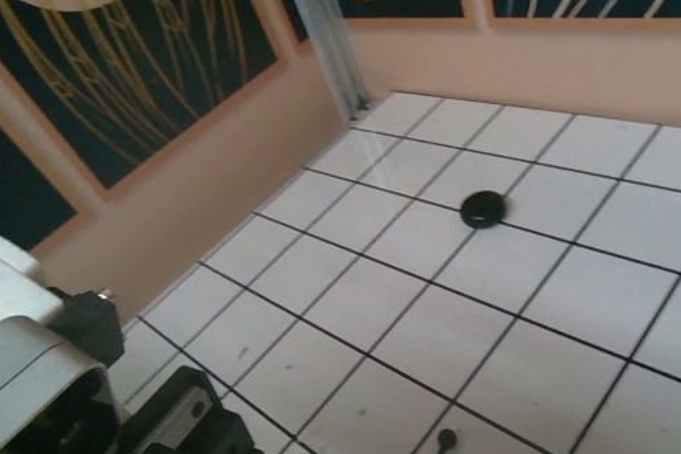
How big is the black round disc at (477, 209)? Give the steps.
True size: about 4.7 cm
Edges: (460, 209), (505, 209)
Apparent size = 505 - 460 = 45 px
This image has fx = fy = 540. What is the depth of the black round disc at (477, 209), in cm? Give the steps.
Distance from the camera = focal length * true size / apparent size = 540 * 4.7 / 45 = 56.4 cm
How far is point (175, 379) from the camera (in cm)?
18.6
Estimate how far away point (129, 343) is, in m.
0.629
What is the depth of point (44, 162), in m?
0.604
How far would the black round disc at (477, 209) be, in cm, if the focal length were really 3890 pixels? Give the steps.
Distance from the camera = focal length * true size / apparent size = 3890 * 4.7 / 45 = 406.3 cm
